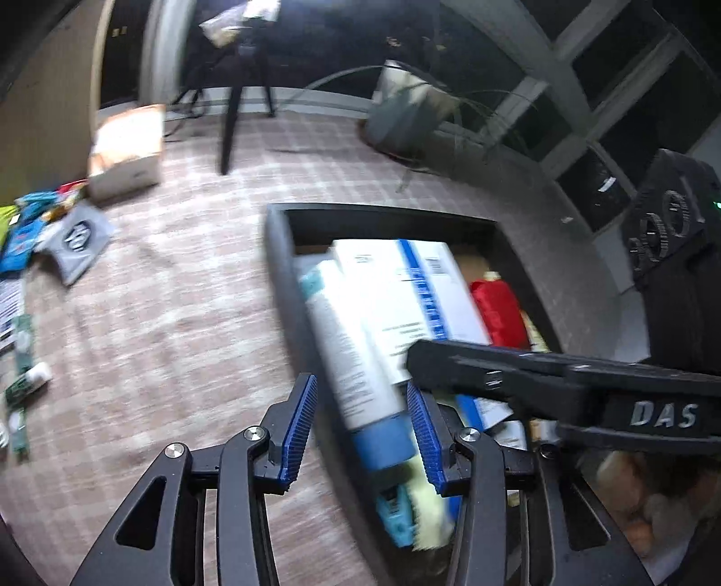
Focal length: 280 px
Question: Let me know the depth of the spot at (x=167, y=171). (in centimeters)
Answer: Roughly 24.6 cm

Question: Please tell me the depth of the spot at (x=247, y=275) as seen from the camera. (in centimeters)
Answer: Roughly 23.6 cm

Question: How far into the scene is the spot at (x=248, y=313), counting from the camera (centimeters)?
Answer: Roughly 22.0 cm

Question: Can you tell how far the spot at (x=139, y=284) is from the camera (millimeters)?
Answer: Roughly 187 mm

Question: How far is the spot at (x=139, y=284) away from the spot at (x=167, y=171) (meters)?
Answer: Roughly 0.158 m

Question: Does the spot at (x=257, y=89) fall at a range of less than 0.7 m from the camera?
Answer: Yes

